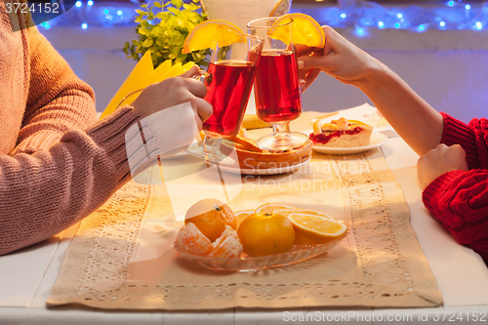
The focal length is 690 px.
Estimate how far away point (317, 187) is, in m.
1.02
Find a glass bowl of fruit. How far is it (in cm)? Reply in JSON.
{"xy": [256, 235], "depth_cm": 78.8}
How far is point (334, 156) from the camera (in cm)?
116.9
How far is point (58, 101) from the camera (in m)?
1.15
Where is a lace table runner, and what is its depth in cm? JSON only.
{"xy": [329, 278], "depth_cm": 76.7}
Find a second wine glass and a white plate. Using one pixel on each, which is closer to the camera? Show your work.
Second wine glass: pixel (277, 84), depth ≈ 92.5 cm
White plate: pixel (263, 170), depth ≈ 104.9 cm
Compare the depths: 92.5 < 104.9
Closer to the camera: second wine glass
